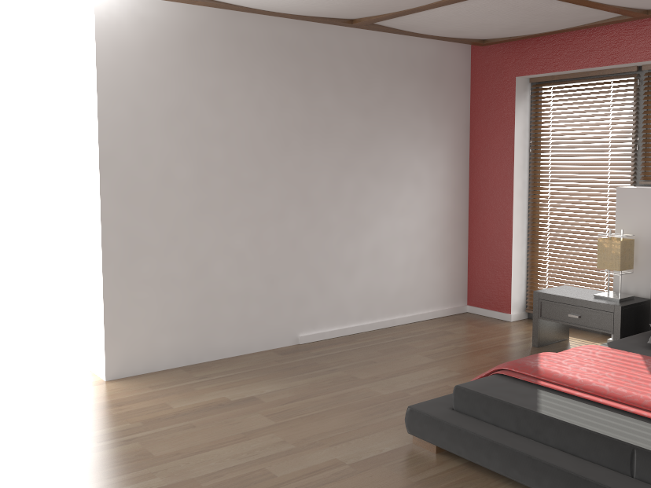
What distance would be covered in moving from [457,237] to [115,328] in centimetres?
321

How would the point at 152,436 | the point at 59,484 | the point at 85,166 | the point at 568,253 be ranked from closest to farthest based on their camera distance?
1. the point at 59,484
2. the point at 152,436
3. the point at 85,166
4. the point at 568,253

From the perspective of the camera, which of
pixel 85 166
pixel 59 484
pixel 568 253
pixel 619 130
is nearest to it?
pixel 59 484

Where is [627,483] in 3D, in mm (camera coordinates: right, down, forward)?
(1129, 897, 2645)

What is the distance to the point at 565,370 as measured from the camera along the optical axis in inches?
136

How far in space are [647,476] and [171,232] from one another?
10.3 ft

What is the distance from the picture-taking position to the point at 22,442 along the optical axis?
351 cm

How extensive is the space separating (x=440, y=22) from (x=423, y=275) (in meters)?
2.27

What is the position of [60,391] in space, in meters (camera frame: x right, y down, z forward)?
(-1.61, 0.90, 4.27)

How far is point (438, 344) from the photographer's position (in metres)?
5.34

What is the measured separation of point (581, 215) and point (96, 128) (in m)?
3.79

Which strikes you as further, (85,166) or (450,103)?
(450,103)

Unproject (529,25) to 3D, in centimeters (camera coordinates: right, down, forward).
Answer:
(141, -151, 478)

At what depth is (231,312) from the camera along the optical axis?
4.98 metres

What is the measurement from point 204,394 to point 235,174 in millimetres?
1555

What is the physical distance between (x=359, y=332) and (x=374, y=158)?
1426 millimetres

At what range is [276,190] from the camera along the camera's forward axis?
5113mm

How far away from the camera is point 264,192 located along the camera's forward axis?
16.6ft

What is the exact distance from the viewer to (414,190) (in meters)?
5.96

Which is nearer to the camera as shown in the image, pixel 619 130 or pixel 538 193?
pixel 619 130

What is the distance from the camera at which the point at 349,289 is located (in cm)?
562

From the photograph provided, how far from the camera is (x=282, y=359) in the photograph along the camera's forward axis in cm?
495

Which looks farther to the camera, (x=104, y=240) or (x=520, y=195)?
(x=520, y=195)
